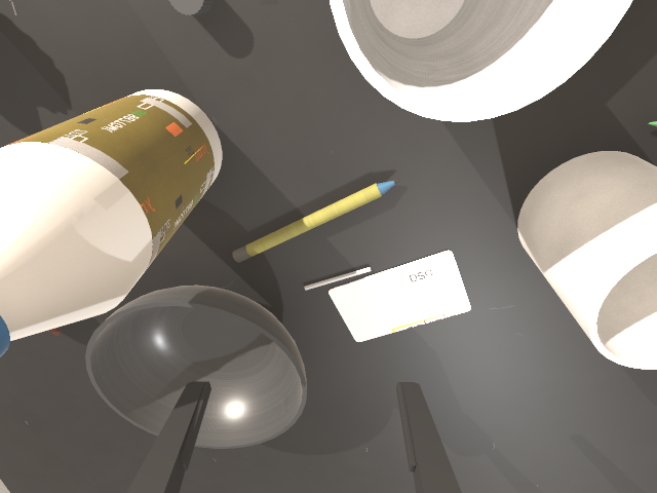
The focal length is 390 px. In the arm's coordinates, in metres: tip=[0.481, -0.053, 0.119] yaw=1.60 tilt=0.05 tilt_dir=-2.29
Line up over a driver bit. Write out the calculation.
Driver bit: pixel (338, 278)
Going straight down, the gripper lands at: (322, 225)
Offset right in the picture ≈ 0.010 m
Offset up in the picture ≈ -0.038 m
Picture right, in the arm's axes = (cos(yaw), sin(yaw)) = (cos(1.60), sin(1.60)) = (-0.029, 1.000)
Picture up, in the arm's axes = (-sin(yaw), cos(yaw)) = (-1.000, -0.029)
Move = offset right × picture right + offset up × picture up = 0.010 × (-0.029, 1.000) + (-0.038) × (-1.000, -0.029) = (0.038, 0.011) m
Goal = tip + move = (0.481, -0.053) + (0.038, 0.011) = (0.519, -0.042) m
Distance to move = √(0.038² + 0.011²) = 0.040 m
Lined up before the move (within 0.02 m)? 0.040 ≥ 0.02, so no
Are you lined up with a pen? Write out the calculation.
Pen: pixel (313, 220)
Going straight down, the gripper lands at: (322, 225)
Offset right in the picture ≈ -0.005 m
Offset up in the picture ≈ 0.007 m
Picture right, in the arm's axes = (cos(yaw), sin(yaw)) = (cos(1.60), sin(1.60)) = (-0.029, 1.000)
Picture up, in the arm's axes = (-sin(yaw), cos(yaw)) = (-1.000, -0.029)
Move = offset right × picture right + offset up × picture up = -0.005 × (-0.029, 1.000) + 0.007 × (-1.000, -0.029) = (-0.007, -0.005) m
Goal = tip + move = (0.481, -0.053) + (-0.007, -0.005) = (0.474, -0.058) m
Distance to move = √((-0.007)² + (-0.005)²) = 0.009 m
Lined up (within 0.02 m)? 0.009 < 0.02, so yes
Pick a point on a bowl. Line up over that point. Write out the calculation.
Bowl: pixel (202, 350)
Going straight down, the gripper lands at: (322, 225)
Offset right in the picture ≈ -0.093 m
Offset up in the picture ≈ -0.109 m
Picture right, in the arm's axes = (cos(yaw), sin(yaw)) = (cos(1.60), sin(1.60)) = (-0.029, 1.000)
Picture up, in the arm's axes = (-sin(yaw), cos(yaw)) = (-1.000, -0.029)
Move = offset right × picture right + offset up × picture up = -0.093 × (-0.029, 1.000) + (-0.109) × (-1.000, -0.029) = (0.112, -0.090) m
Goal = tip + move = (0.481, -0.053) + (0.112, -0.090) = (0.593, -0.143) m
Distance to move = √(0.112² + (-0.090)²) = 0.144 m
Lined up before the move (within 0.02 m)? 0.144 ≥ 0.02, so no
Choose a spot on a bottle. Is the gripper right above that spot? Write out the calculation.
Bottle: pixel (97, 206)
Going straight down, the gripper lands at: (322, 225)
Offset right in the picture ≈ -0.061 m
Offset up in the picture ≈ 0.064 m
Picture right, in the arm's axes = (cos(yaw), sin(yaw)) = (cos(1.60), sin(1.60)) = (-0.029, 1.000)
Picture up, in the arm's axes = (-sin(yaw), cos(yaw)) = (-1.000, -0.029)
Move = offset right × picture right + offset up × picture up = -0.061 × (-0.029, 1.000) + 0.064 × (-1.000, -0.029) = (-0.062, -0.063) m
Goal = tip + move = (0.481, -0.053) + (-0.062, -0.063) = (0.419, -0.116) m
Distance to move = √((-0.062)² + (-0.063)²) = 0.088 m
Lined up (within 0.02 m)? 0.088 ≥ 0.02, so no
